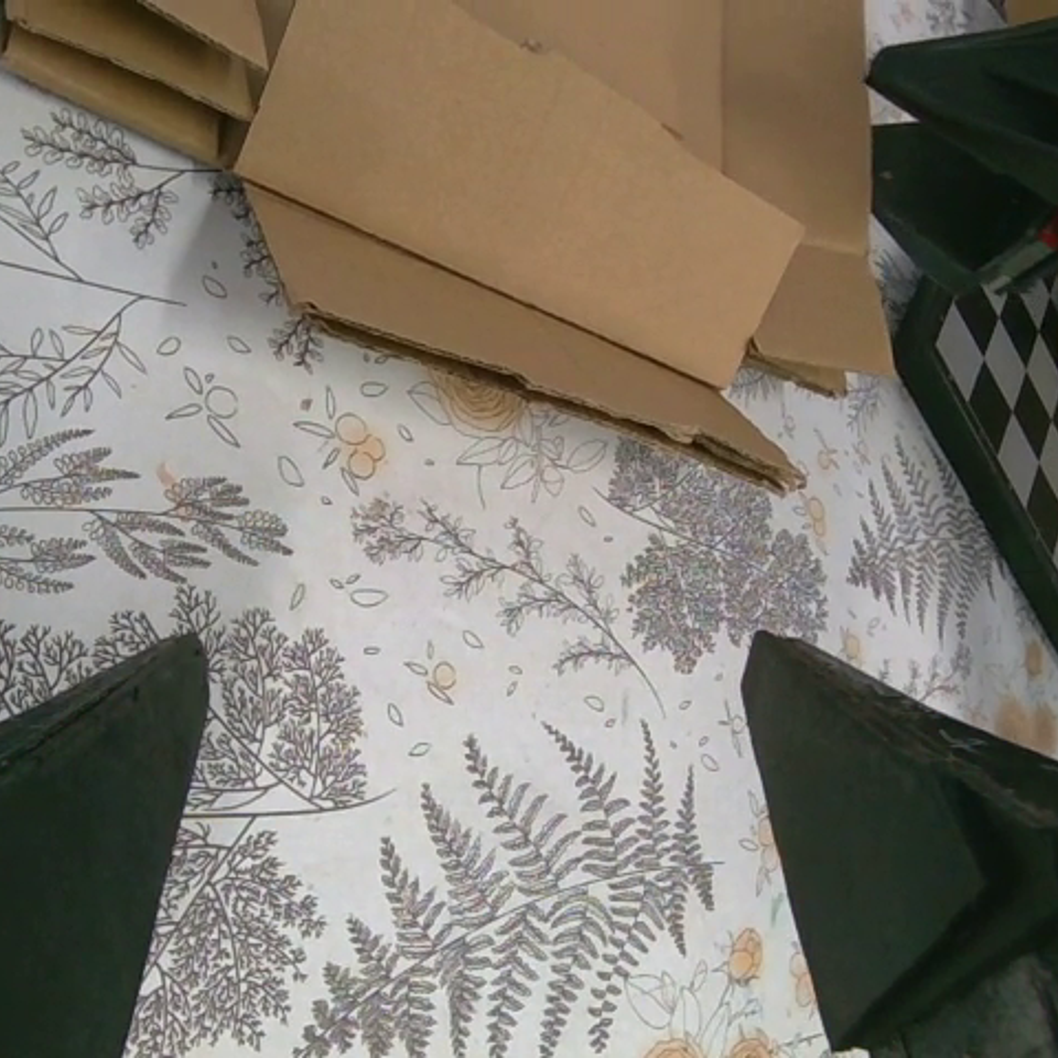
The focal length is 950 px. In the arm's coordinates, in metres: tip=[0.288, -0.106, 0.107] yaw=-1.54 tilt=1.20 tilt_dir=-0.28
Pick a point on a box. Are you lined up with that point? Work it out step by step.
Box: at (574, 270)
Where the gripper would land if lowered straight down: (221, 687)
Error right in the picture ~ 0.081 m
Error up in the picture ~ 0.120 m
Picture right, in the arm's axes = (cos(yaw), sin(yaw)) = (cos(-1.54), sin(-1.54)) = (0.031, -1.000)
Picture up, in the arm's axes = (-sin(yaw), cos(yaw)) = (1.000, 0.031)
Move = error right * picture right + error up * picture up = 0.081 * (0.031, -1.000) + 0.120 * (1.000, 0.031) = (0.123, -0.077) m
Goal = tip + move = (0.288, -0.106) + (0.123, -0.077) = (0.411, -0.183) m
Distance to move = sqrt(0.123**2 + (-0.077)**2) = 0.145 m
Lined up (within 0.02 m)? 0.145 >= 0.02, so no
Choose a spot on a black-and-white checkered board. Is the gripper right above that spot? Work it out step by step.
Black-and-white checkered board: at (977, 342)
Where the gripper would land if lowered straight down: (221, 687)
Error right in the picture ~ 0.369 m
Error up in the picture ~ 0.185 m
Picture right, in the arm's axes = (cos(yaw), sin(yaw)) = (cos(-1.54), sin(-1.54)) = (0.031, -1.000)
Picture up, in the arm's axes = (-sin(yaw), cos(yaw)) = (1.000, 0.031)
Move = error right * picture right + error up * picture up = 0.369 * (0.031, -1.000) + 0.185 * (1.000, 0.031) = (0.196, -0.363) m
Goal = tip + move = (0.288, -0.106) + (0.196, -0.363) = (0.484, -0.469) m
Distance to move = sqrt(0.196**2 + (-0.363)**2) = 0.413 m
Lined up (within 0.02 m)? 0.413 >= 0.02, so no
